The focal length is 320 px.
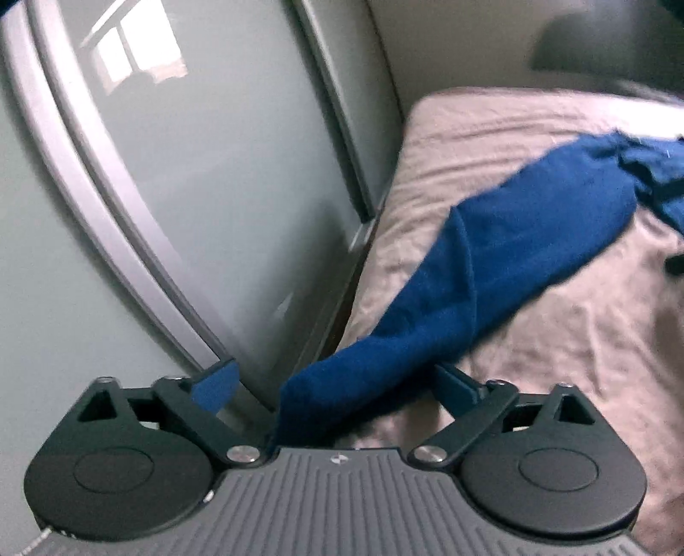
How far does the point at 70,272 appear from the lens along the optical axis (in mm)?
262

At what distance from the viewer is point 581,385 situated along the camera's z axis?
12.6 centimetres

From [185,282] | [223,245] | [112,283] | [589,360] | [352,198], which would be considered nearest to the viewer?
[589,360]

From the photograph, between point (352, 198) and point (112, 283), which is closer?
point (112, 283)

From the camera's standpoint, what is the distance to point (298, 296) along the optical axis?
2.401 feet

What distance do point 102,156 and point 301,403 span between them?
1.183 feet

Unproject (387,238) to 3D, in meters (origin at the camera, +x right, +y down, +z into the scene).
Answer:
(0.046, -0.043, 0.283)

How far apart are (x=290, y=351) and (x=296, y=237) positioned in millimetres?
258

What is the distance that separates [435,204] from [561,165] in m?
0.178

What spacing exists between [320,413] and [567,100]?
85.2 centimetres

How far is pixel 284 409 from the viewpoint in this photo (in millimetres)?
158

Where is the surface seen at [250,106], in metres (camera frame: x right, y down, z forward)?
(-0.173, -0.358, 0.545)

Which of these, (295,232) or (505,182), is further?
(295,232)

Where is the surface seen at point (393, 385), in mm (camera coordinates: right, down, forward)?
(30, 52, 161)

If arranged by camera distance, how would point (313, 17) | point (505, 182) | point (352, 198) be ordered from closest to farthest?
point (505, 182) < point (313, 17) < point (352, 198)

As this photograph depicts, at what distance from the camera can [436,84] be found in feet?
4.352

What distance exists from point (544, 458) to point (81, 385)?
1.347ft

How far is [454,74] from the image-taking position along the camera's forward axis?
125.2 centimetres

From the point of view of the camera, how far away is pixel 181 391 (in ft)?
0.284

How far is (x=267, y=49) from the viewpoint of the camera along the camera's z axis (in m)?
0.569

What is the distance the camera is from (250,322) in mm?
580

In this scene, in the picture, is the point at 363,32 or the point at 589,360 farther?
the point at 363,32

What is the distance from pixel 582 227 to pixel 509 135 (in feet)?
0.873
